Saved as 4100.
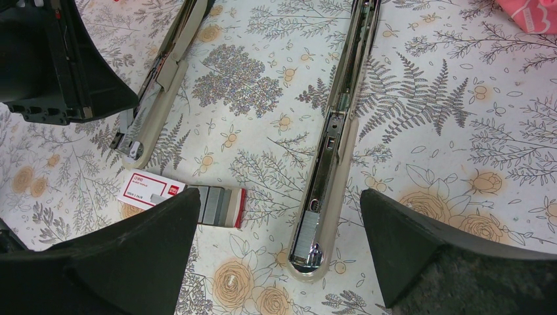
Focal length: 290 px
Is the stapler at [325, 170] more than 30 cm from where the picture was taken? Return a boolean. False
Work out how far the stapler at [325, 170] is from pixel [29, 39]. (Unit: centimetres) They're about 23.8 cm apart.
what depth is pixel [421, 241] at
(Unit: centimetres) I'd say 8.6 cm.
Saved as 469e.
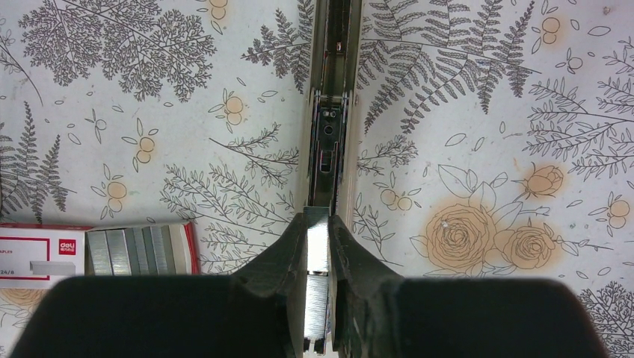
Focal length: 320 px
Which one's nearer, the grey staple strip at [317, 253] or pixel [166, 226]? The grey staple strip at [317, 253] sits closer.
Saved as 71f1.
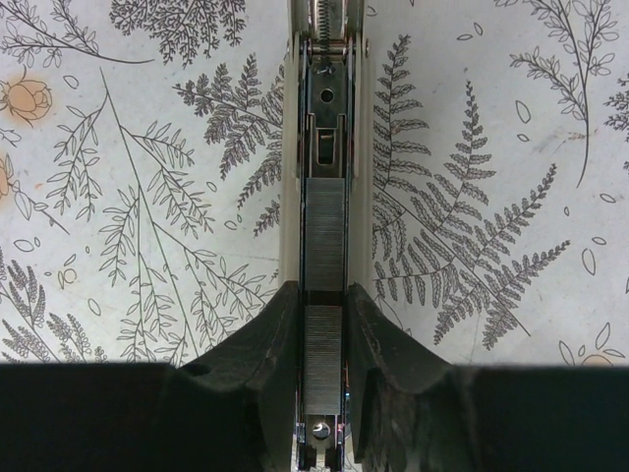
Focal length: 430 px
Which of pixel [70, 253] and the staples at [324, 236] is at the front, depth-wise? It looks like the staples at [324, 236] is nearer.
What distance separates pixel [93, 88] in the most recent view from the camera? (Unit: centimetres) Depth: 17.0 cm.
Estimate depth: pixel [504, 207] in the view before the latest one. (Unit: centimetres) Roughly 18.5 cm from the viewpoint.
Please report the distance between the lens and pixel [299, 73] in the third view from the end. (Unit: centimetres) Pixel [299, 73] in the third view from the end sits about 30.9 cm away.
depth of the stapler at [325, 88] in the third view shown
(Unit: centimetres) Maybe 12.6 cm.
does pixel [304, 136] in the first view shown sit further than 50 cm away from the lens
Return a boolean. False
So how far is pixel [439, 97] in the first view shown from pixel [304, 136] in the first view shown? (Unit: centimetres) It's about 12.7 cm.
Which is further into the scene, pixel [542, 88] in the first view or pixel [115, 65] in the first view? Probably pixel [115, 65] in the first view.
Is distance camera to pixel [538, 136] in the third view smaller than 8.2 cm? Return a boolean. False
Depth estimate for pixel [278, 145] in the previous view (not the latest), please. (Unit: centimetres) That's 19.1 cm.
